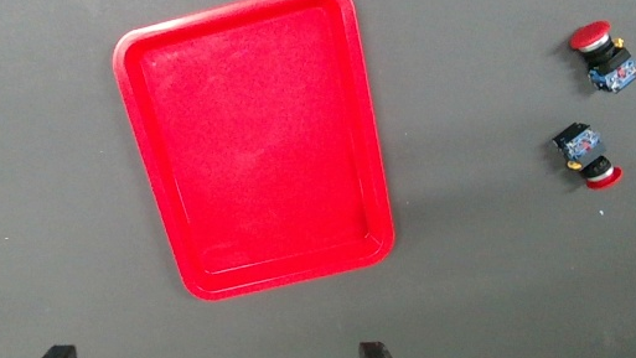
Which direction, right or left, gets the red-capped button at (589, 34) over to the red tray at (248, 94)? left
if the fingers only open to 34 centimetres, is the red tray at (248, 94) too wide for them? nope
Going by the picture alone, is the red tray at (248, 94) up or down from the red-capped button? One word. down
